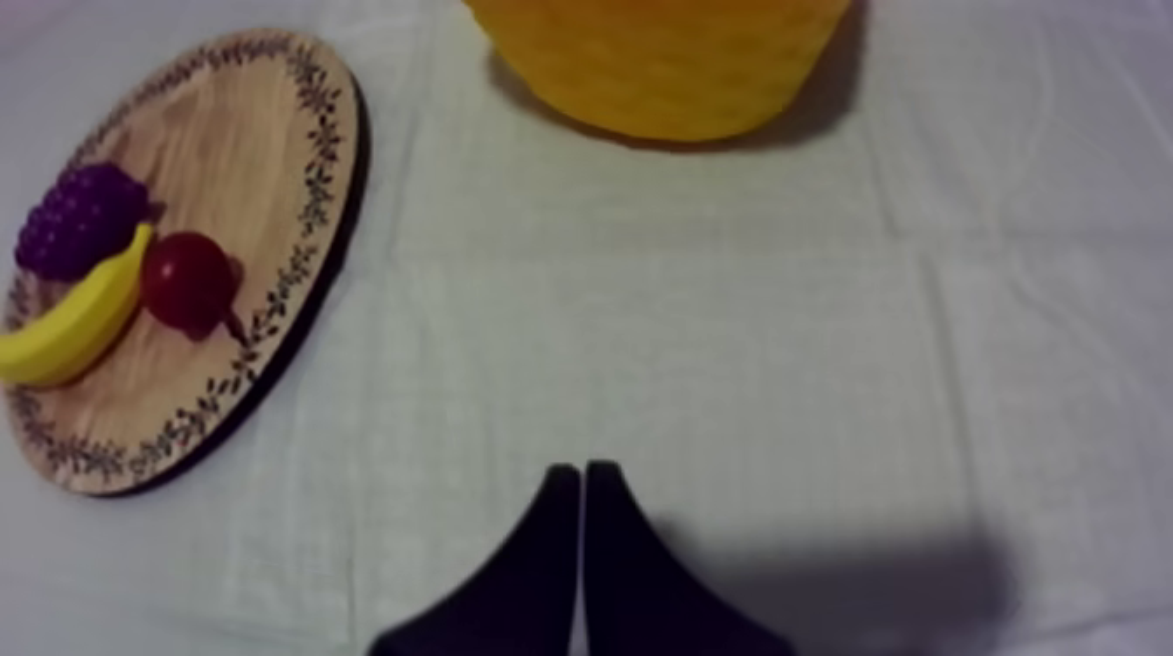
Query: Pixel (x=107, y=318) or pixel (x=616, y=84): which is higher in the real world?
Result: pixel (x=616, y=84)
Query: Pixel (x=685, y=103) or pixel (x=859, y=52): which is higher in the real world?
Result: pixel (x=685, y=103)
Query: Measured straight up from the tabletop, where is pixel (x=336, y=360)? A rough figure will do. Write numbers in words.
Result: zero centimetres
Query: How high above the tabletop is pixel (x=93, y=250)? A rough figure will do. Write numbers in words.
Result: two centimetres
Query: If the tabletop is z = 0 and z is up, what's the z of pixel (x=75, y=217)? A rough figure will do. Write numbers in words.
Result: four centimetres
